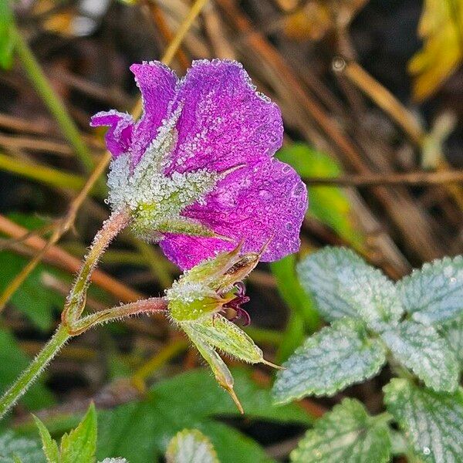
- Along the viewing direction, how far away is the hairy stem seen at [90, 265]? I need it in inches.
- 6.4 in
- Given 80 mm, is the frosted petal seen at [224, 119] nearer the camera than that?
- no
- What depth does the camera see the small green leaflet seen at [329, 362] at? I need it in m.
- 0.179 m
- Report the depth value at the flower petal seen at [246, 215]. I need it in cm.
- 16.9 cm
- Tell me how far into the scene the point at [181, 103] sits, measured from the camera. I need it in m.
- 0.166 m
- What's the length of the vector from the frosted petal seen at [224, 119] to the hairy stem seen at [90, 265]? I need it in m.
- 0.027 m
